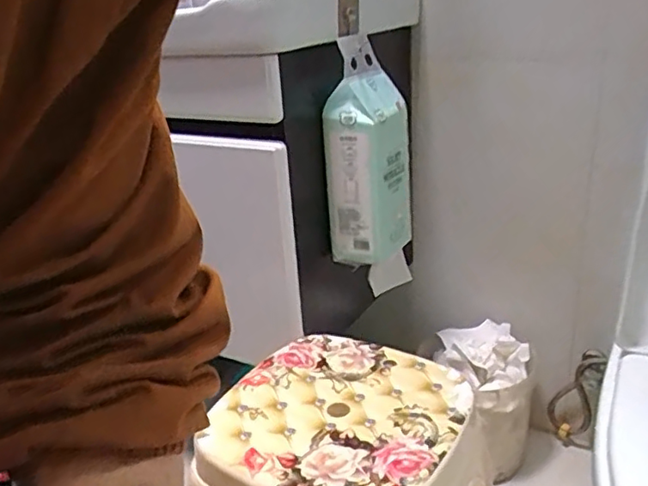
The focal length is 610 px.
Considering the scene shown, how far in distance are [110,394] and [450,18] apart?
3.169 ft

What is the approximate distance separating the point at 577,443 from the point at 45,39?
1.19 m

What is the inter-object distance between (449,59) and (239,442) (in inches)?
29.82

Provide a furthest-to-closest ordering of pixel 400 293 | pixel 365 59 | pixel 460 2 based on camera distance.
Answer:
pixel 400 293 > pixel 460 2 > pixel 365 59

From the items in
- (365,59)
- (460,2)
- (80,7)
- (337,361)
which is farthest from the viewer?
(460,2)

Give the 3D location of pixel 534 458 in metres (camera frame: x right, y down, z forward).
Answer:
(0.424, 0.436, 1.224)

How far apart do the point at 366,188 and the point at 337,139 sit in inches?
3.22

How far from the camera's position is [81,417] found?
0.28m

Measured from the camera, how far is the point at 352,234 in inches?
35.28

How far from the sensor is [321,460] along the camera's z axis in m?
0.61

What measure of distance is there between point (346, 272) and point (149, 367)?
71.1 centimetres

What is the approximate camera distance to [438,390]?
703 mm

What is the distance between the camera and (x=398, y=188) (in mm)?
924

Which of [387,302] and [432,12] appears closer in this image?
[432,12]

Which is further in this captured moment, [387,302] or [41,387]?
[387,302]

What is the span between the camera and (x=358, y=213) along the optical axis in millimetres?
879

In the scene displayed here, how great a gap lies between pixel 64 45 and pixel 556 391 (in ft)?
3.87

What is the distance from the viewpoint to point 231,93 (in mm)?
805

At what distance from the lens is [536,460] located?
4.001ft

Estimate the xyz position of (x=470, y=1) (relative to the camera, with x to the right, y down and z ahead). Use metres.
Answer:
(0.253, -0.418, 1.050)

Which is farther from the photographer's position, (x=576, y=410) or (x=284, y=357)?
(x=576, y=410)

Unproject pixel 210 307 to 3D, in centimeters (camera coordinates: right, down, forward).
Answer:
(-6.5, 3.7, 34.5)

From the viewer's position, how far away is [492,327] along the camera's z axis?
114.1 centimetres
